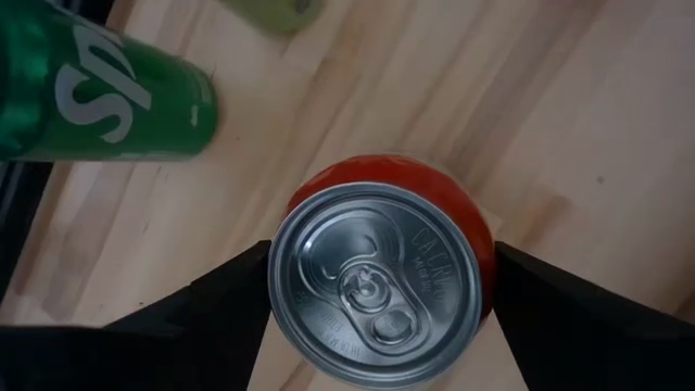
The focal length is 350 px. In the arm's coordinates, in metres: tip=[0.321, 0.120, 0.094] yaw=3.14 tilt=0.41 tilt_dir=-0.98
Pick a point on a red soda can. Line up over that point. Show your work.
Red soda can: pixel (375, 282)
Where the gripper would land: (382, 260)
Offset right in the image ≈ 0.002 m
Offset up in the image ≈ -0.001 m
Image right, in the arm's axes = (cos(yaw), sin(yaw)) = (cos(3.14), sin(3.14)) = (-1.000, 0.002)
Image up, in the arm's axes = (-sin(yaw), cos(yaw)) = (-0.002, -1.000)
Move = offset right × image right + offset up × image up = 0.002 × (-1.000, 0.002) + (-0.001) × (-0.002, -1.000) = (-0.002, 0.001) m
New position = tip + move = (0.321, 0.120) + (-0.002, 0.001) = (0.319, 0.121) m
Length of the move = √((-0.002)² + 0.001²) = 0.002 m
Lined up before the move (within 0.02 m)? 0.002 < 0.02, so yes
